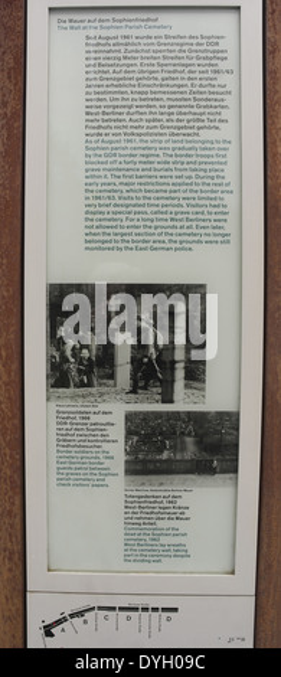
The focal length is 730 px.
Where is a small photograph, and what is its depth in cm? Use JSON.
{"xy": [127, 343], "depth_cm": 90.9}
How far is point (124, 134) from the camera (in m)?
0.90
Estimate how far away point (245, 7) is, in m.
0.88
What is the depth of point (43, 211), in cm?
90.0
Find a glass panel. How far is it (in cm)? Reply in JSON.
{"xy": [141, 288], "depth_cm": 90.3}
